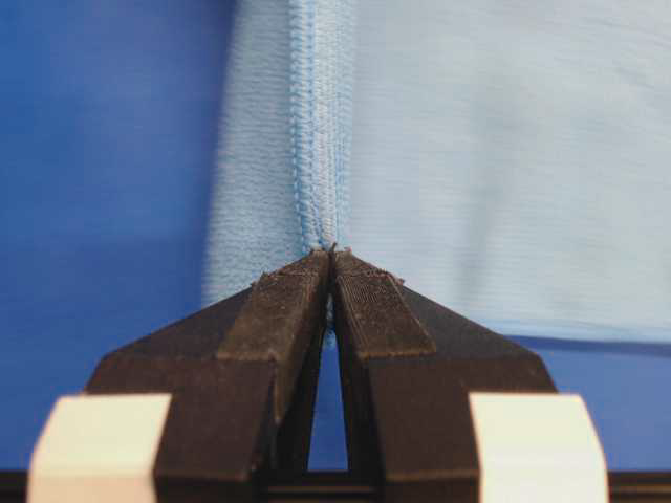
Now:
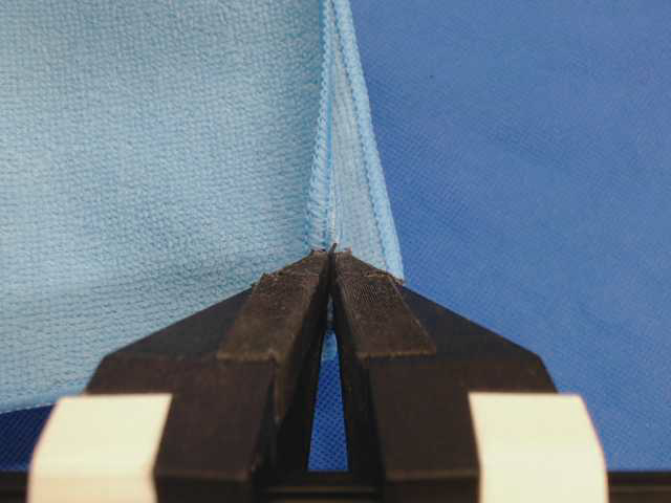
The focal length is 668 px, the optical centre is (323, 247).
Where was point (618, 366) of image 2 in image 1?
out of view
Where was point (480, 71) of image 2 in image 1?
out of view
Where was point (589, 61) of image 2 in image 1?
out of view
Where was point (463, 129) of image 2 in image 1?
out of view
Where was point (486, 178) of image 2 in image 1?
out of view
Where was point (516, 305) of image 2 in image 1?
out of view
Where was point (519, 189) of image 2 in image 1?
out of view
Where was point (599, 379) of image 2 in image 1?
out of view
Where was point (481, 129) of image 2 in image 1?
out of view
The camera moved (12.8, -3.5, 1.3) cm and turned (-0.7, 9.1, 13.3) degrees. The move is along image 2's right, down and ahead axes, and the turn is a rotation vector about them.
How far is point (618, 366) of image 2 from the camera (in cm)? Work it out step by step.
Match in image 1: out of view, so can't triangulate
Depth ~ 19.2 cm
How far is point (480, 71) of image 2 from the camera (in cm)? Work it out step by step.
Match in image 1: out of view, so can't triangulate
Depth ~ 20.8 cm
